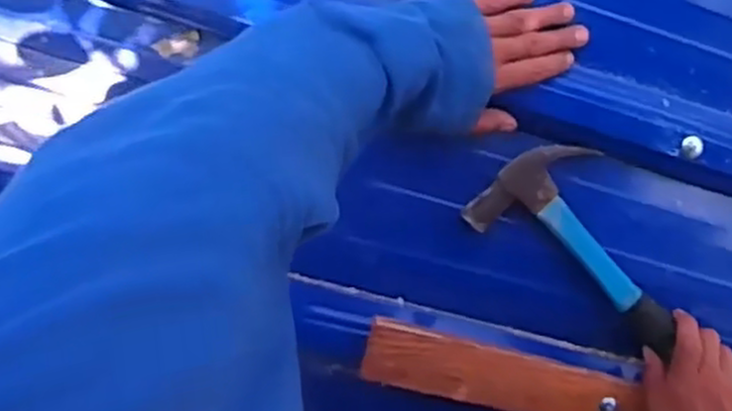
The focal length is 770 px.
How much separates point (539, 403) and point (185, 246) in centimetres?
47.5

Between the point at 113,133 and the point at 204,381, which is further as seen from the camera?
the point at 113,133

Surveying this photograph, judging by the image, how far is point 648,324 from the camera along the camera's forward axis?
65.9 cm

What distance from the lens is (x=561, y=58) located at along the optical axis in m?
0.628

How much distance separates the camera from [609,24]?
63.3cm

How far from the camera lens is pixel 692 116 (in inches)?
25.29

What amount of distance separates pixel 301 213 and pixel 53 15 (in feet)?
1.246

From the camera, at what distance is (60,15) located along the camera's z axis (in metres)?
0.659

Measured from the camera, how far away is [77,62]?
2.196 ft

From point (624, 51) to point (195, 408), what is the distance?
0.507 metres

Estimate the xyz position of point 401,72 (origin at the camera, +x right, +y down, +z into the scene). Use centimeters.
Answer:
(2.7, -9.5, 55.2)

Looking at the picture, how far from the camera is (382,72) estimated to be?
0.542 metres

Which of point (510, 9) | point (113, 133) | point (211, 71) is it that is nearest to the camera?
point (113, 133)

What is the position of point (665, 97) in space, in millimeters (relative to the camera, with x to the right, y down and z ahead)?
(264, -96, 644)

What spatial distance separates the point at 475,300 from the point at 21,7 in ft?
1.443

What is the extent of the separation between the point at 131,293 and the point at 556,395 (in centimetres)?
49.9

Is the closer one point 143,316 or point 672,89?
point 143,316

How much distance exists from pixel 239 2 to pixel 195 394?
426 mm

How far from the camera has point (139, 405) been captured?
242 millimetres

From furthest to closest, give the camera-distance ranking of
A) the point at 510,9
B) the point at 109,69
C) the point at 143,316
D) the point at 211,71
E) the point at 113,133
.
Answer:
the point at 109,69 > the point at 510,9 > the point at 211,71 > the point at 113,133 > the point at 143,316

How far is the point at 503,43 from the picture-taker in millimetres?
602

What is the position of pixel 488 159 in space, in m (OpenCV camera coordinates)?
(0.109, -0.040, 0.668)

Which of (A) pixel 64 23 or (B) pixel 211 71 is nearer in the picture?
(B) pixel 211 71
